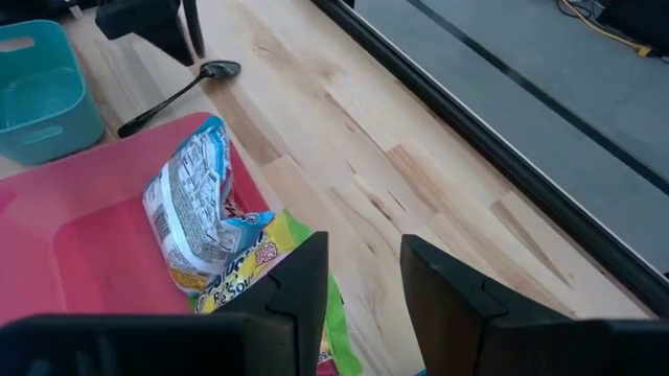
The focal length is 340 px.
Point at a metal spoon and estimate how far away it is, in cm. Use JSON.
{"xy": [220, 69], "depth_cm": 42.8}
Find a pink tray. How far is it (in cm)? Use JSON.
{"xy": [82, 264], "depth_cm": 29.7}
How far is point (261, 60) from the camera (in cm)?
45.6
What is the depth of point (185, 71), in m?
0.434
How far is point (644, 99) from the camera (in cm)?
184.1
